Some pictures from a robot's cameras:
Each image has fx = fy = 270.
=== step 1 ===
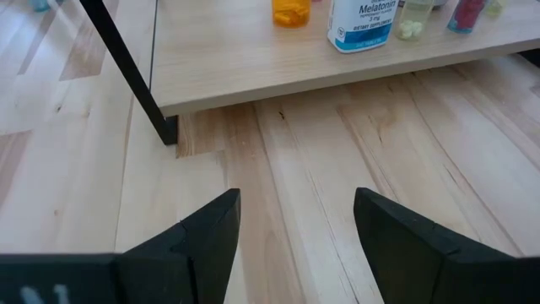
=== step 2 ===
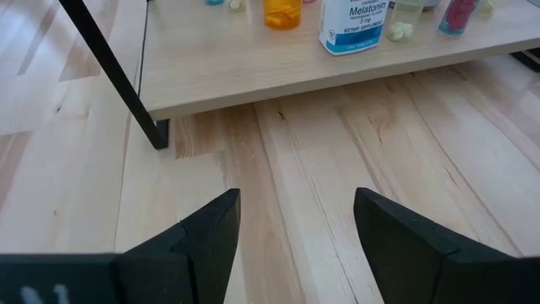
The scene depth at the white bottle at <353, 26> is 22 cm.
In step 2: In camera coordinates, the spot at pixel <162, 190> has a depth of 22 cm.
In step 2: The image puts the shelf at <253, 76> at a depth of 23 cm.
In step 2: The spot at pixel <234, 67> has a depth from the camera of 24 cm.
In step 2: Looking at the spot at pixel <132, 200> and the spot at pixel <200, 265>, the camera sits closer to the spot at pixel <200, 265>.
